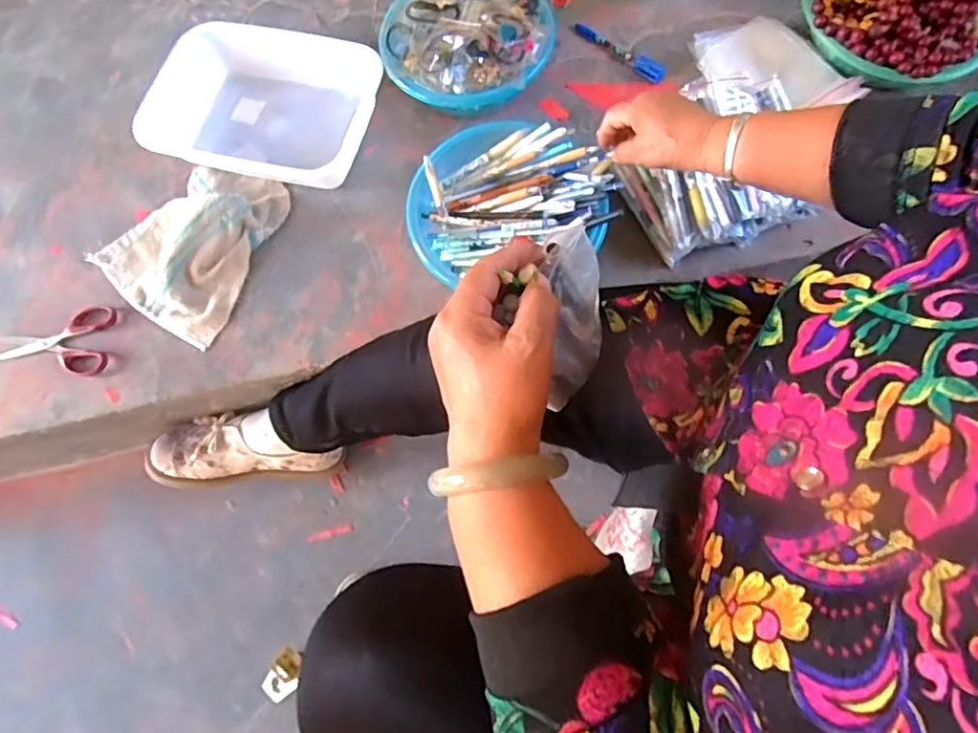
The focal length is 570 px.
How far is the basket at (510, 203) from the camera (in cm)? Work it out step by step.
Edges: (405, 215), (617, 215)
True span ≈ 25.6 cm
Apparent span = 617 - 405 = 212 px
Depth = focal length · true span / apparent span = 570 · 25.6 / 212 = 68.8 cm
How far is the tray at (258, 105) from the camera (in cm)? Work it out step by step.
Edges: (154, 80), (369, 123)
True span ≈ 29.4 cm
Apparent span = √((369 - 154)² + (123 - 80)²) = 219 px
Depth = focal length · true span / apparent span = 570 · 29.4 / 219 = 76.5 cm
